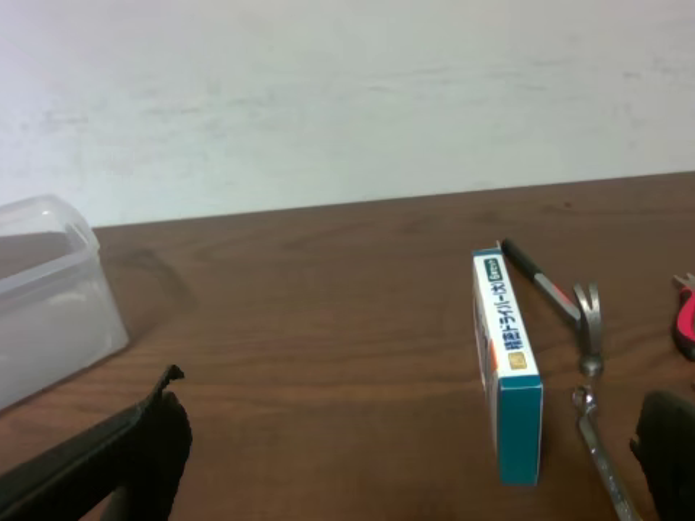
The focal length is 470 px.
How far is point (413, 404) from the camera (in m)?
0.317
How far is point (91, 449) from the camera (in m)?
0.069
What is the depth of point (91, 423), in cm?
32.7
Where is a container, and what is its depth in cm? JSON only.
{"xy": [34, 317], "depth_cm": 33.4}
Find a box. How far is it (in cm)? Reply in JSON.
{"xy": [510, 377], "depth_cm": 22.6}
